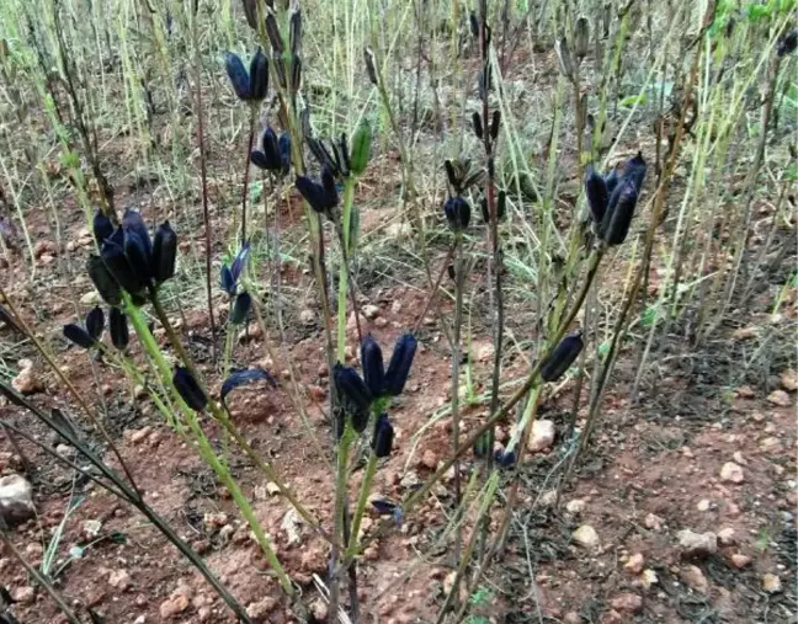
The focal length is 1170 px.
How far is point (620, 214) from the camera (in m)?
0.41
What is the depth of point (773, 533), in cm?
65.9
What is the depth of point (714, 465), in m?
0.71
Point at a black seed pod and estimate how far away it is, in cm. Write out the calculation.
Pixel: (618, 213)
Edge pixels: (608, 244), (629, 179)
Apparent size = √((629 − 608)² + (244 − 179)²) = 68 px
Real size ≈ 2.4 cm
Depth = focal length × real size / apparent size = 1170 × 2.4 / 68 = 41.3 cm
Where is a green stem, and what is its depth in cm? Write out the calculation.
Pixel: (205, 441)
Edge pixels: (126, 303), (291, 596)
Apparent size = √((291 − 126)² + (596 − 303)²) = 336 px
Real size ≈ 13.8 cm
Depth = focal length × real size / apparent size = 1170 × 13.8 / 336 = 48.1 cm
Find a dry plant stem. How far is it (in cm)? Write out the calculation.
Pixel: (637, 278)
Edge pixels: (563, 481), (700, 57)
Apparent size = √((700 − 563)² + (481 − 57)²) = 446 px
Real size ≈ 20.3 cm
Depth = focal length × real size / apparent size = 1170 × 20.3 / 446 = 53.3 cm
